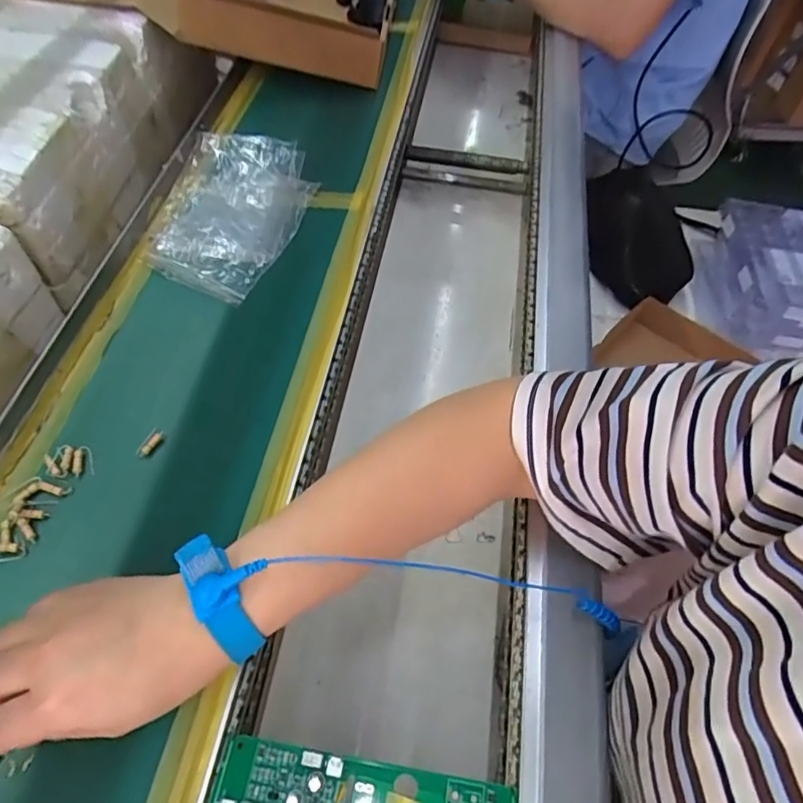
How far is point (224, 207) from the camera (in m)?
0.517
